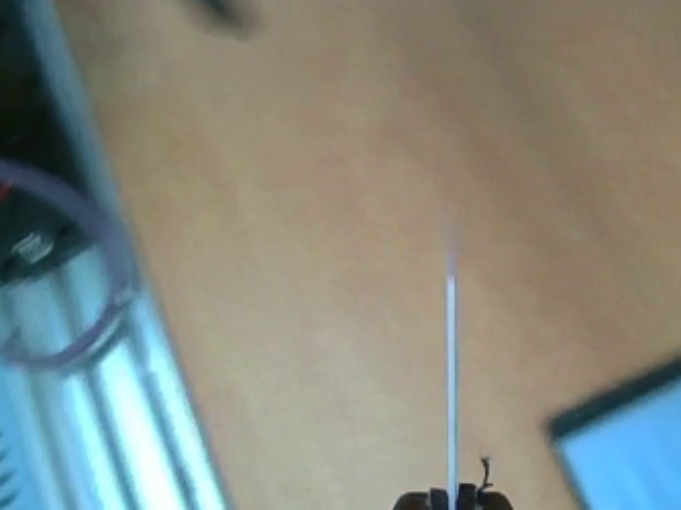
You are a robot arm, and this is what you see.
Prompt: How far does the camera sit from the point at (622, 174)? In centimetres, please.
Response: 35.1 centimetres.

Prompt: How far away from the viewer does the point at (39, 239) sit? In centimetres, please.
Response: 45.3 centimetres.

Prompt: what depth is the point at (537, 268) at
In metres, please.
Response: 0.356 metres.

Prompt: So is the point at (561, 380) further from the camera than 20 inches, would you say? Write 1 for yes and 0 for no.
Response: 0

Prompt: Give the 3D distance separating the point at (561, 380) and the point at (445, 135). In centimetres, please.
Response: 13.0 centimetres.

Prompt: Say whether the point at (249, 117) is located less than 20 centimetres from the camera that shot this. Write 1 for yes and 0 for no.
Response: 0

